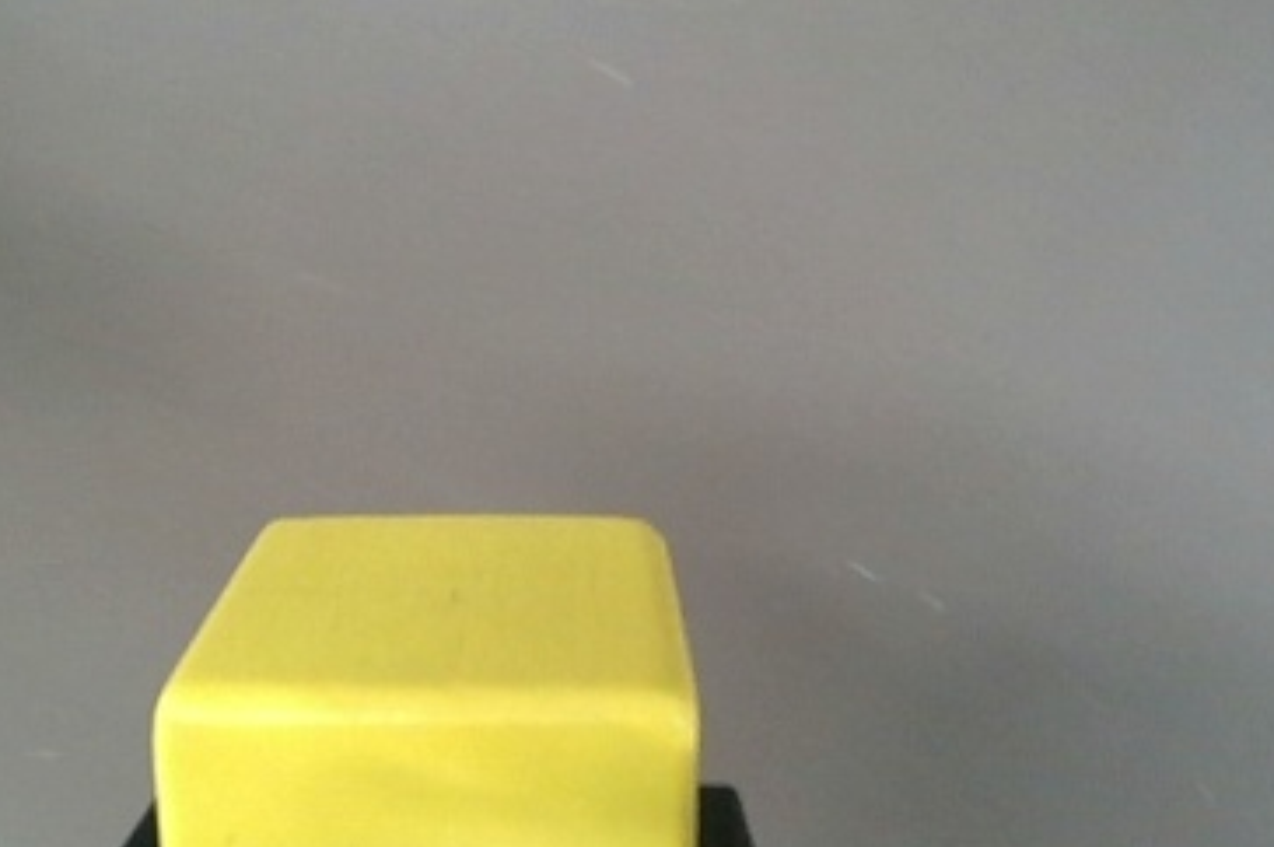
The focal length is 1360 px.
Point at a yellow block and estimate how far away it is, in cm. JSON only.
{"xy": [425, 719], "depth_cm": 12.0}
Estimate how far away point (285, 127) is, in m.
0.362
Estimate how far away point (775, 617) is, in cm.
37.5
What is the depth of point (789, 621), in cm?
37.5
